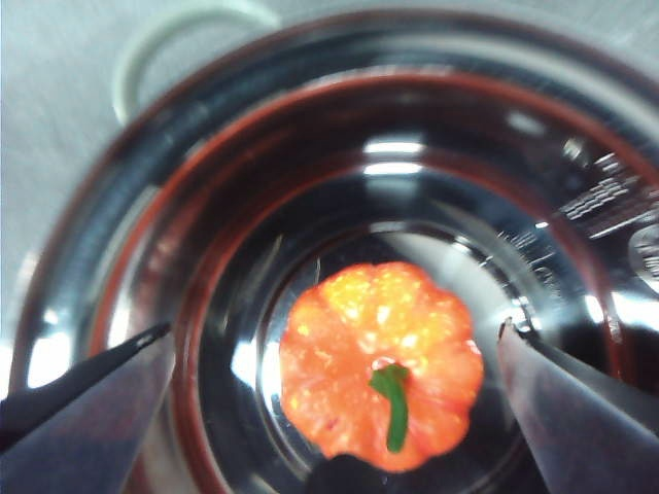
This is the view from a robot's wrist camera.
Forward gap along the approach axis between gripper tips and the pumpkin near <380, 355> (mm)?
roughly 13 mm

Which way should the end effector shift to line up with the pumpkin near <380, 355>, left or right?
right

